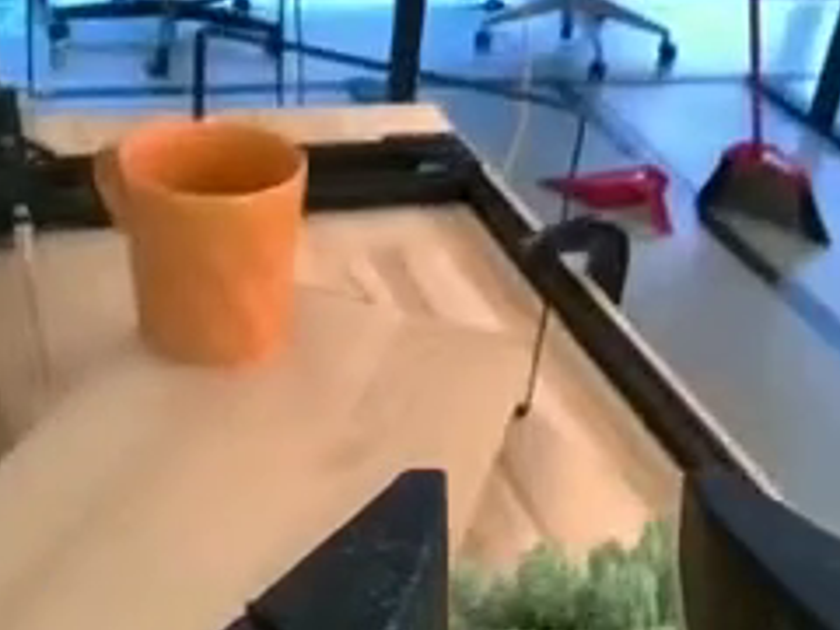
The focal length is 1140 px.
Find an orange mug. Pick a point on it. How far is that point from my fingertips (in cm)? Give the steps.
Where the fingertips would meet: at (580, 512), depth ~ 10.9 cm
Orange mug: at (218, 260), depth ~ 52.1 cm
Forward = object depth - fingertip depth = 52.1 - 10.9 = 41.2 cm
Right of the fingertips ~ -12.6 cm
Down from the fingertips ~ -4.5 cm
Distance = sqrt(forward**2 + right**2 + down**2) = sqrt(41.2**2 + (-12.6)**2 + (-4.5)**2) = 43.3 cm
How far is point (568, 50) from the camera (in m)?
3.619
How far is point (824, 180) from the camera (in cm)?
310.5
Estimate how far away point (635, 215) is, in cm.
279.2
